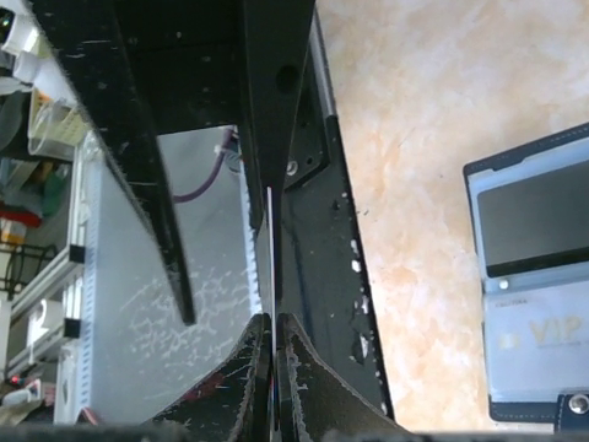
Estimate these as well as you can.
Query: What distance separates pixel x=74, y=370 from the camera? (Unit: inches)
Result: 29.0 inches
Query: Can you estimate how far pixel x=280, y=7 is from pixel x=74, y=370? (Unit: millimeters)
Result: 722 millimeters
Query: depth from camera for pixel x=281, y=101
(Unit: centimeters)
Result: 16.1 centimeters
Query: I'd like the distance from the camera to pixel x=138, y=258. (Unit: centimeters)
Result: 67.6 centimeters
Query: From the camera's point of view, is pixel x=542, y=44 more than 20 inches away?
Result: no
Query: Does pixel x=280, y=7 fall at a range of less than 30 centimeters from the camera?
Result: yes
